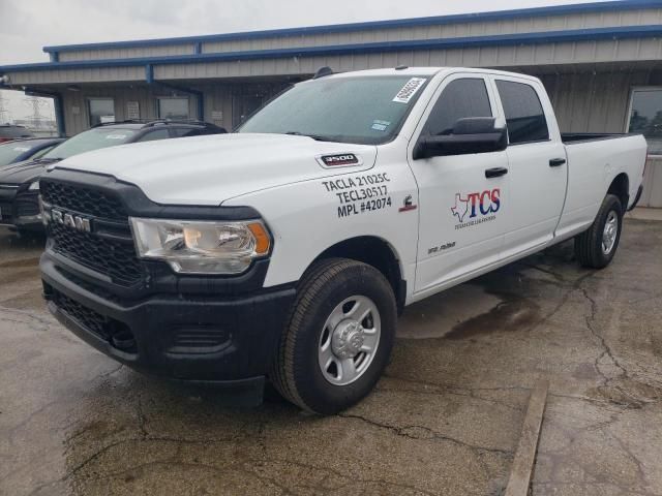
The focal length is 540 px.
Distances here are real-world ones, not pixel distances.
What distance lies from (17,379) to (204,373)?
175 centimetres

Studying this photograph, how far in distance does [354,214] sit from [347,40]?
14.6m

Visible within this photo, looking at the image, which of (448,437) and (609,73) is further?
(609,73)

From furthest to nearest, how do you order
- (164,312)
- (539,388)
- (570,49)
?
(570,49) > (539,388) > (164,312)

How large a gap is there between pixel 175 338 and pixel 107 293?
18.1 inches

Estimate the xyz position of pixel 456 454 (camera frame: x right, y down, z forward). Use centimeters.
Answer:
(61, 100, 263)

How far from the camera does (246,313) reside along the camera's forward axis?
237cm

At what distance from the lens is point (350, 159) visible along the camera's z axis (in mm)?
2936

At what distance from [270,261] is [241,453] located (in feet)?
3.24

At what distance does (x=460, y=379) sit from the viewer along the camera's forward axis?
3441 millimetres

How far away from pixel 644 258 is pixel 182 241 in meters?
6.34

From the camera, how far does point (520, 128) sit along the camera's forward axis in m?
4.36

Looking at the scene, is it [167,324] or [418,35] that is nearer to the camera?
[167,324]

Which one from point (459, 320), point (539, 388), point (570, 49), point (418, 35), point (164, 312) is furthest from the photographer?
point (418, 35)

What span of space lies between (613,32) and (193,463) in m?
9.55

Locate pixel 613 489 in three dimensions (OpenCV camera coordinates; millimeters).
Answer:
(1238, 1057, 2371)

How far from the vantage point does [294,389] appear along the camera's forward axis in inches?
106

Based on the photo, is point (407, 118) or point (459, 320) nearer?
point (407, 118)

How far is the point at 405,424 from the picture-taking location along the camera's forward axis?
2.90 meters

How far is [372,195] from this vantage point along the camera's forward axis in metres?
2.91

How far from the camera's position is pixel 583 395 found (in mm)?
3209

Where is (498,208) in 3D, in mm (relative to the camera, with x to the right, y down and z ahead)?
(1213, -289, 3934)

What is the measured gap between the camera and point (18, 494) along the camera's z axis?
2363 mm
